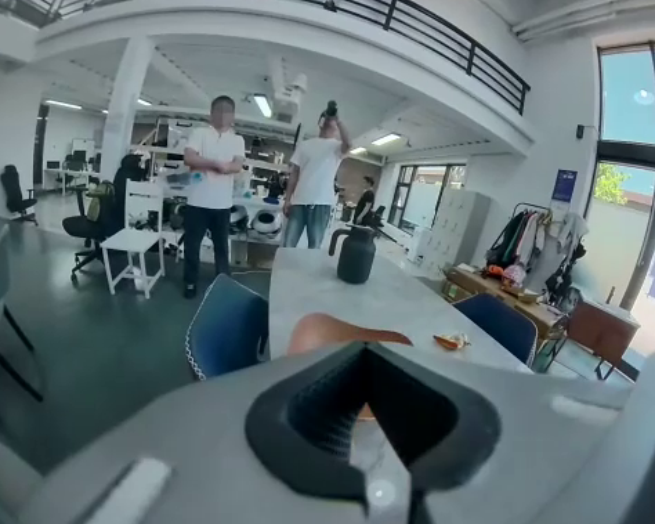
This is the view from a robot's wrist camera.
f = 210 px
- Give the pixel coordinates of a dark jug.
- [355, 256]
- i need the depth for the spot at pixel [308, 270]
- 86 centimetres
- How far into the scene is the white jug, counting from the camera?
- The camera can't see the white jug from here.
